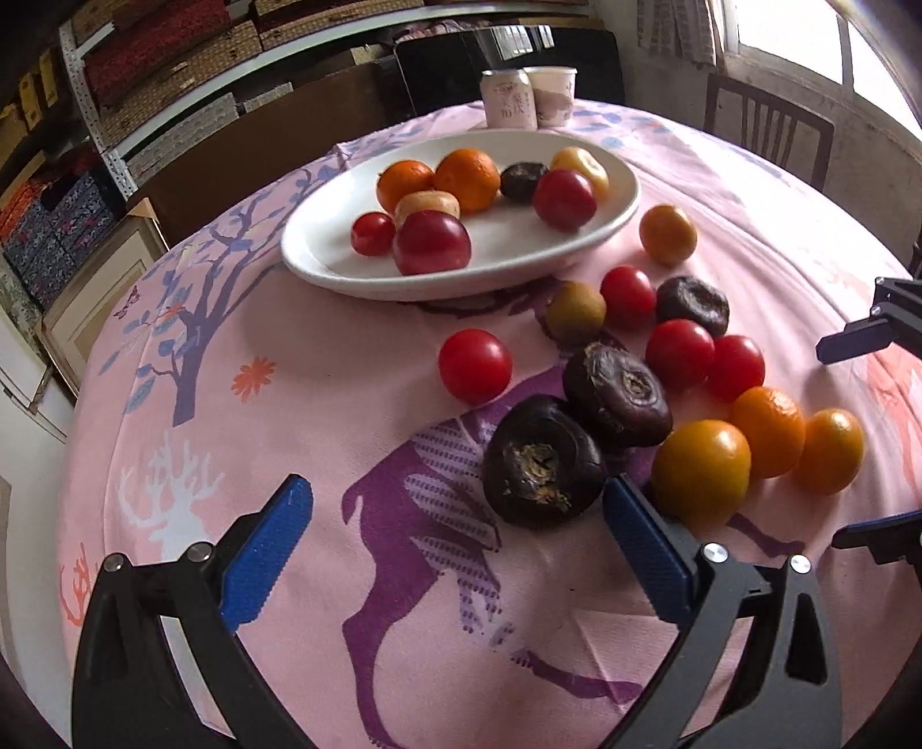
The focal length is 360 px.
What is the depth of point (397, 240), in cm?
16.7
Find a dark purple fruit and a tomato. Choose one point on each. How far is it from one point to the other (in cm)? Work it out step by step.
Dark purple fruit: pixel (683, 297), depth ≈ 13.9 cm
Tomato: pixel (475, 362), depth ≈ 13.5 cm
Offset in the image plane ≈ 10.4 cm
Depth offset = 13.9 − 13.5 = 0.4 cm
Total distance = √(offset in the image plane² + depth offset²) = √(10.4² + 0.4²) = 10.4 cm
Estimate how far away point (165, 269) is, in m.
0.35
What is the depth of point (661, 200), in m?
0.23
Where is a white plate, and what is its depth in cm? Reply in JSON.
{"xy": [513, 245], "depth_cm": 20.0}
